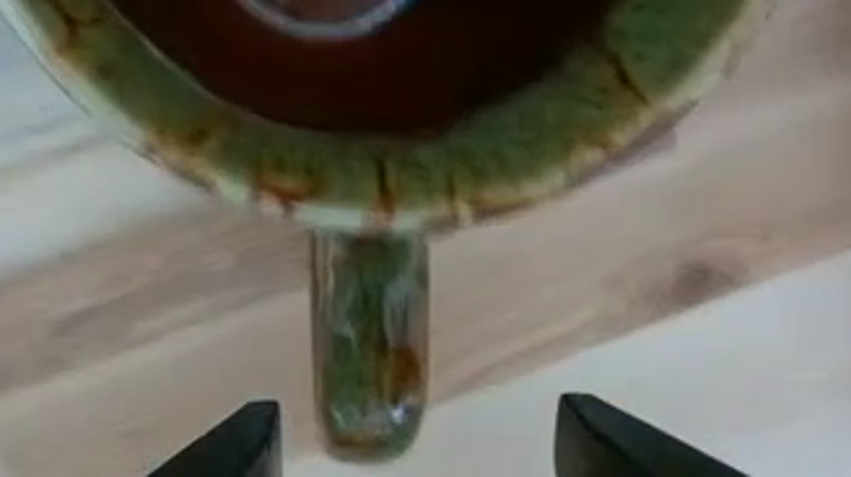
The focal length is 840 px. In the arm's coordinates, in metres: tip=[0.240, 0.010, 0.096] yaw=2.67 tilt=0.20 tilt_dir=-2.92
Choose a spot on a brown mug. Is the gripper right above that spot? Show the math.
Brown mug: at (372, 346)
Going straight down, the gripper lands at: (394, 402)
Error right in the picture ~ -0.004 m
Error up in the picture ~ 0.009 m
Picture right, in the arm's axes = (cos(yaw), sin(yaw)) = (cos(2.67), sin(2.67)) = (-0.891, 0.454)
Picture up, in the arm's axes = (-sin(yaw), cos(yaw)) = (-0.454, -0.891)
Move = error right * picture right + error up * picture up = -0.004 * (-0.891, 0.454) + 0.009 * (-0.454, -0.891) = (-0.001, -0.010) m
Target = tip + move = (0.240, 0.010) + (-0.001, -0.010) = (0.239, 0.000) m
Length of the move = sqrt((-0.001)**2 + (-0.010)**2) = 0.010 m
Lined up (within 0.02 m)? 0.010 < 0.02, so yes
